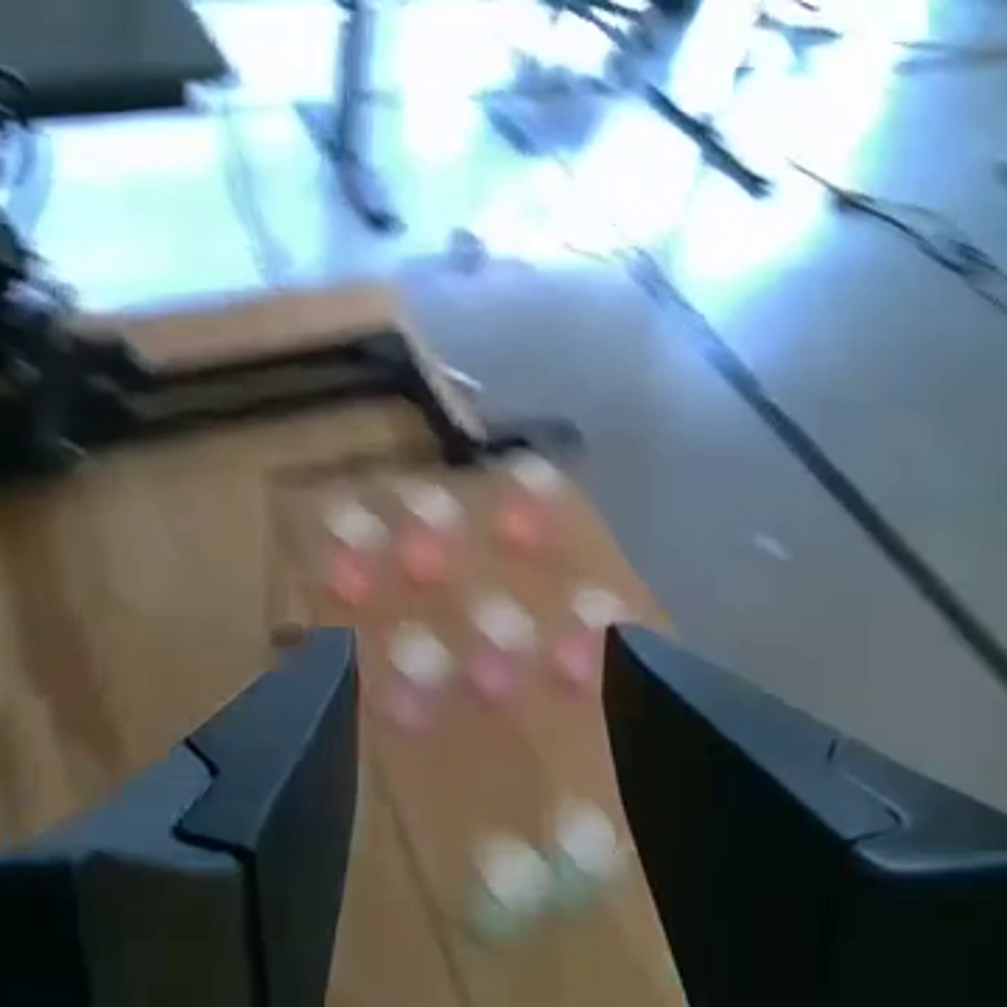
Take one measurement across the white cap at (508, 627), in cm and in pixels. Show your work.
Actual size ≈ 3.9 cm
Edges: (481, 600), (529, 648)
Size in the image = √((529 − 481)² + (648 − 600)²) = 68 px
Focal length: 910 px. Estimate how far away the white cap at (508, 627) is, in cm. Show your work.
Distance = focal length × actual size ÷ size in the image = 910 × 3.9 ÷ 68 = 52.2 cm
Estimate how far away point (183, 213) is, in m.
2.57
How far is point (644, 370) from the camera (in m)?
2.33
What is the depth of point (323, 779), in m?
0.08
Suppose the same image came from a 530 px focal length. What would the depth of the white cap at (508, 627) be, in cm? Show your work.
Distance = focal length × actual size ÷ size in the image = 530 × 3.9 ÷ 68 = 30.4 cm
